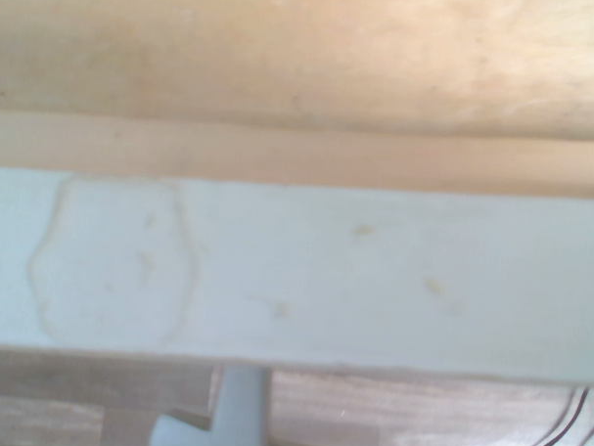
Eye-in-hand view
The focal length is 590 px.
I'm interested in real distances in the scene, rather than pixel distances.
pixel <503, 445> distance from pixel <58, 435>:
0.645 m
pixel <58, 435> depth value:
0.875 m
true distance pixel <327, 421> to pixel <195, 405>:
0.196 m
